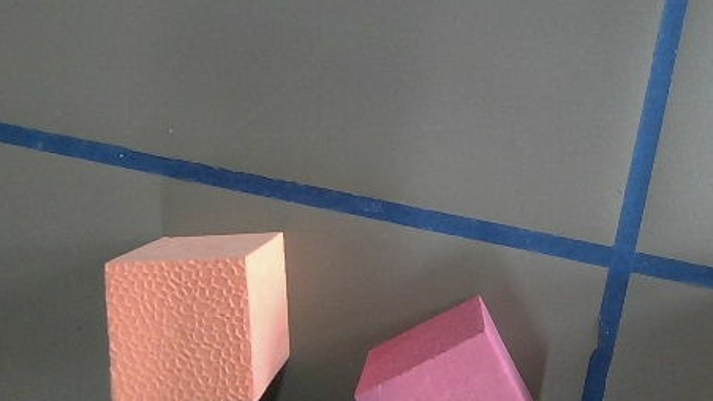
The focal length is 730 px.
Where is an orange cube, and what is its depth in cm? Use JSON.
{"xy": [198, 303], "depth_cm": 29.5}
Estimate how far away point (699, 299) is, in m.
0.340
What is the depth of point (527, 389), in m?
0.345
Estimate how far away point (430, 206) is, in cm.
34.8
